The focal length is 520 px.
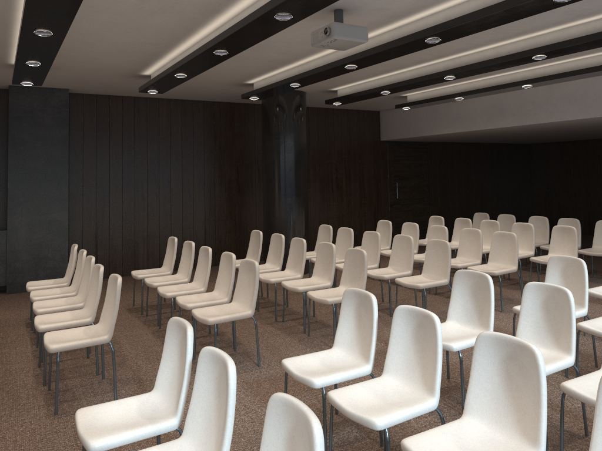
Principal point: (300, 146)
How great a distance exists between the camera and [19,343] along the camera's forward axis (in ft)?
17.5

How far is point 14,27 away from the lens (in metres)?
4.95

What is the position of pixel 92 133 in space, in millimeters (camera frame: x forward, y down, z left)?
(8805, -212, 3561)

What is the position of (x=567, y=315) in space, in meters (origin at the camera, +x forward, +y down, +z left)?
(3.39, 1.12, -1.75)

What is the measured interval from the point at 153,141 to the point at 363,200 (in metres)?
4.88

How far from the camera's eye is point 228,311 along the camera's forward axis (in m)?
4.71

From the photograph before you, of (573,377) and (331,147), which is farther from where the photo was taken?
(331,147)

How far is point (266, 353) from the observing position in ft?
16.1

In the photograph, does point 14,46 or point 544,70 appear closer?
point 14,46

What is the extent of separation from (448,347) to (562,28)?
3.59 metres

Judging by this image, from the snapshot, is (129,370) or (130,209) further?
(130,209)

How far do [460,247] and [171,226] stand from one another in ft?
16.6

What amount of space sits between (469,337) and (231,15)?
131 inches

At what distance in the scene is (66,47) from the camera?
5.73 m

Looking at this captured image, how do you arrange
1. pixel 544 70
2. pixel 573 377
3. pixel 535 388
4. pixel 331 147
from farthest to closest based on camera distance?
1. pixel 331 147
2. pixel 544 70
3. pixel 573 377
4. pixel 535 388

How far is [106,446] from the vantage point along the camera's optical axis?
93.5 inches

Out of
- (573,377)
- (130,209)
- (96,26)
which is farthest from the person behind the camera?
(130,209)

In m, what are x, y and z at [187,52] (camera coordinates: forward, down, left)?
(5.91, -1.07, 1.31)

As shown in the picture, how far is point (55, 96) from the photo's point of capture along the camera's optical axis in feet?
26.8

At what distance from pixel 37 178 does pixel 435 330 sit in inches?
279

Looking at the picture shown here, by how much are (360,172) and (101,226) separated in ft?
18.4

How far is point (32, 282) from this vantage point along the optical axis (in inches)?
243

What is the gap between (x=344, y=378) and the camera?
10.2ft
